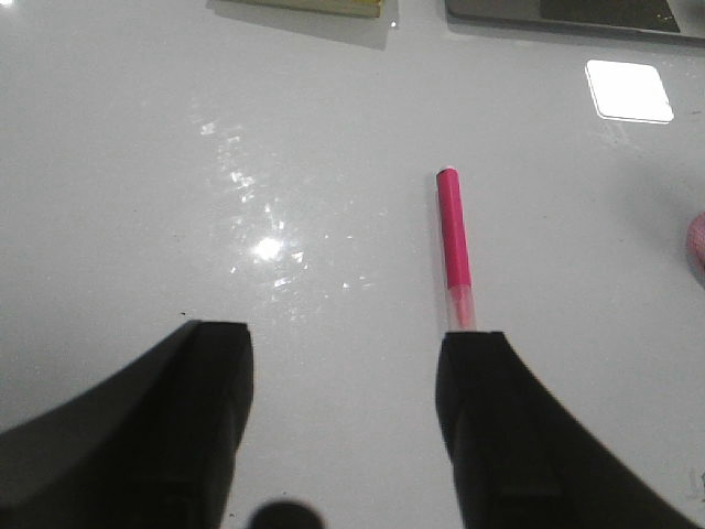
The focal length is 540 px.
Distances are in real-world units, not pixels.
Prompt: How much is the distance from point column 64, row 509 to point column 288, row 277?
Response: approx. 28.2 cm

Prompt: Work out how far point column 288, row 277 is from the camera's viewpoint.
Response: approx. 34.4 cm

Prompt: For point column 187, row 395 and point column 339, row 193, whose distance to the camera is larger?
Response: point column 339, row 193

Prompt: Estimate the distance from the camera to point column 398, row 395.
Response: approx. 31.2 cm

